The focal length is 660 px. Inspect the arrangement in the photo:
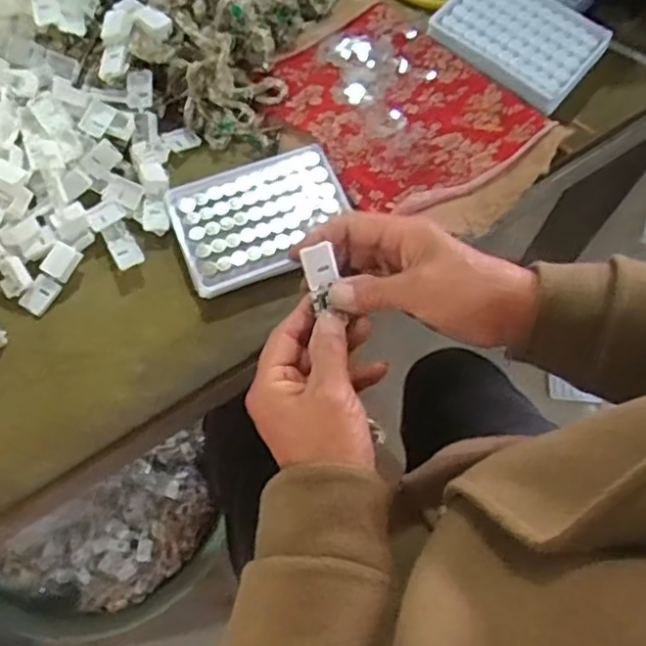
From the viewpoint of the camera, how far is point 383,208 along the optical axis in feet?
1.669

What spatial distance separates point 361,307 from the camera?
1.311ft

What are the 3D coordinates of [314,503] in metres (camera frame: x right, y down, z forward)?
(-0.004, 0.095, 0.345)

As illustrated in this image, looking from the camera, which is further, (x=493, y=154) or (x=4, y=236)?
(x=493, y=154)

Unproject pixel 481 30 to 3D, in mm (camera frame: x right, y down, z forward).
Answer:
(132, -243, 562)

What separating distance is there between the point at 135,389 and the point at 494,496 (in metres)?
0.249

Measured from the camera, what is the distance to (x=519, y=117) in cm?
53.6

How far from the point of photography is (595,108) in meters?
0.565

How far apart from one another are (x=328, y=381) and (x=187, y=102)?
28.6cm

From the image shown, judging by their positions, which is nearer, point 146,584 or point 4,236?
point 4,236

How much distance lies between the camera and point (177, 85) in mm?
533

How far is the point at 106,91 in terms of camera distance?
20.71 inches

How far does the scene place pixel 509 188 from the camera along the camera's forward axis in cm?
52.2

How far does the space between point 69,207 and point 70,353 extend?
109 mm

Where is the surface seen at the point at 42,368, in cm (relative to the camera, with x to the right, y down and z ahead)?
(-19.1, 3.1, 44.8)

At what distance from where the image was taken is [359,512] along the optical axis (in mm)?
352

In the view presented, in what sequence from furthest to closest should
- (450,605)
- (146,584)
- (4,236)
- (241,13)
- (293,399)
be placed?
(146,584) → (241,13) → (4,236) → (293,399) → (450,605)

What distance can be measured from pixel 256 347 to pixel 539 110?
302mm

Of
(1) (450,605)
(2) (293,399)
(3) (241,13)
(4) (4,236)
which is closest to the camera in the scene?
(1) (450,605)

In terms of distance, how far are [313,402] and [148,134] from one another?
28.5cm

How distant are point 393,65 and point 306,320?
27.6cm

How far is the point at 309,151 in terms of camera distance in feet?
1.694

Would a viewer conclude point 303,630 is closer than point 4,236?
Yes
